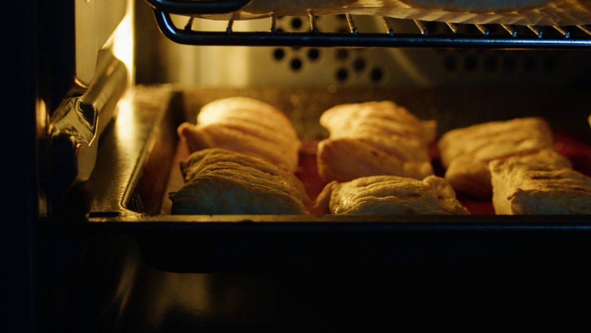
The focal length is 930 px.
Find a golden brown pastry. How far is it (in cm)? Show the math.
Pixel: (389, 196)
Endpoints: (318, 196), (454, 196)
Size in pixels = 454 - 318 = 136 px
Actual size ~ 9.0 cm
Depth = focal length * actual size / size in pixels = 930 * 9.0 / 136 = 61.5 cm
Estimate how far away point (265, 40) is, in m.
0.52
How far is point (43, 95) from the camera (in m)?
0.49
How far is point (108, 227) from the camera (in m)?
0.51
